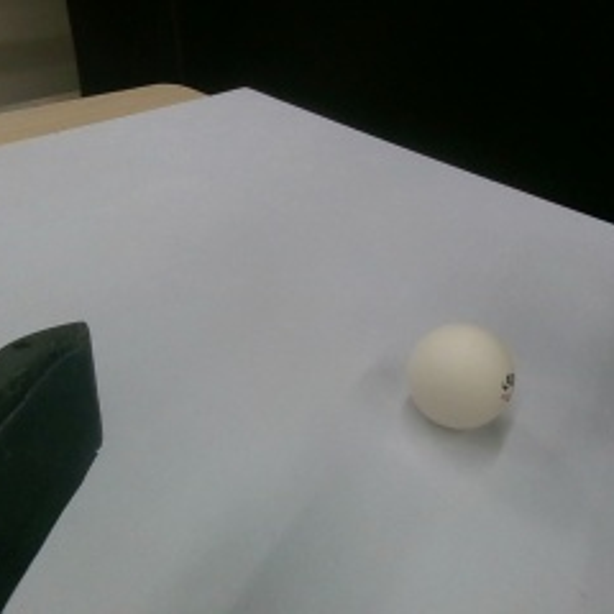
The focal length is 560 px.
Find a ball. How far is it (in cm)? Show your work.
Pixel: (459, 377)
Edge pixels: (461, 323), (461, 431)
Apparent span = 431 − 323 = 108 px
Real span ≈ 4.0 cm
Distance = focal length × real span ÷ apparent span = 560 × 4.0 ÷ 108 = 20.7 cm
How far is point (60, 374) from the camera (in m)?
0.075
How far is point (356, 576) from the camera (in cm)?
17.0
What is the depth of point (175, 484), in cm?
18.6
